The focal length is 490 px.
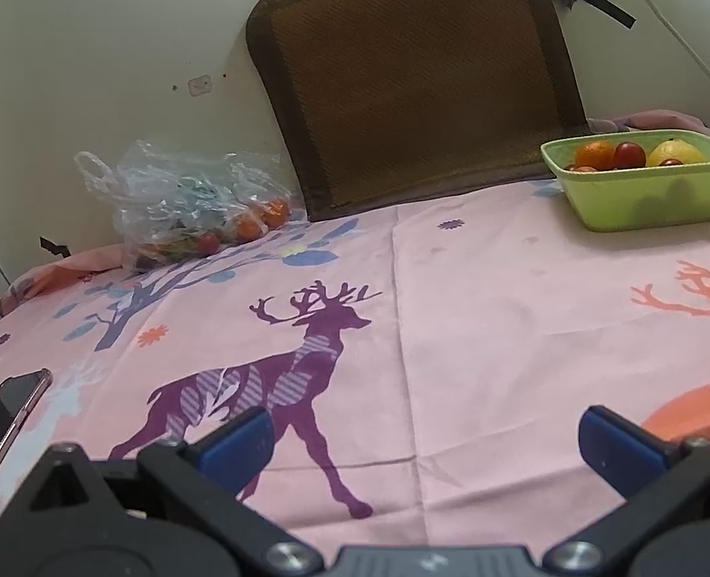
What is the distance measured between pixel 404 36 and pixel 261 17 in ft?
0.635

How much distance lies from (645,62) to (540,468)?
639 mm

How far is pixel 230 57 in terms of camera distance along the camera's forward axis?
60.9 cm

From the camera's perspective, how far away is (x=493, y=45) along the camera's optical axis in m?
0.555

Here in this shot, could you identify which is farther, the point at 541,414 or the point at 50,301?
the point at 50,301

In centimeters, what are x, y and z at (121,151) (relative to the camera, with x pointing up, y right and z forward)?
(21.0, -36.9, 67.6)

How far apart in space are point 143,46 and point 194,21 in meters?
0.088

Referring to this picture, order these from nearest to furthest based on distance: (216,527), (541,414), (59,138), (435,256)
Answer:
(216,527)
(541,414)
(435,256)
(59,138)

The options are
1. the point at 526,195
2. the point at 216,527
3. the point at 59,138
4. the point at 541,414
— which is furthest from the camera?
the point at 59,138

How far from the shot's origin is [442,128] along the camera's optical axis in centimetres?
60.9

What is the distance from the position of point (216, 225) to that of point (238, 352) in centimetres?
30.3

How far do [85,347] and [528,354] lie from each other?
0.413 metres

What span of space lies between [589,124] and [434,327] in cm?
46.3

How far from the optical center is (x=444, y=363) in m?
0.267

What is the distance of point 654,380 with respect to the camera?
0.207 metres

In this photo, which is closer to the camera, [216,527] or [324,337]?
[216,527]

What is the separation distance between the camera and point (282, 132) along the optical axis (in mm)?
647

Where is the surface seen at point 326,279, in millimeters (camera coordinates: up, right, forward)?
(8, -24, 419)

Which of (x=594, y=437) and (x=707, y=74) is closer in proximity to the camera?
(x=594, y=437)

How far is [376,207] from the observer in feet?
1.900

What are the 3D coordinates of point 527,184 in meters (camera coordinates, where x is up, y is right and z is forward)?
(0.122, 0.197, 0.528)

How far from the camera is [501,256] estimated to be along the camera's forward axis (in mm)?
368

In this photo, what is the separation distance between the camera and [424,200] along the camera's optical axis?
560 millimetres
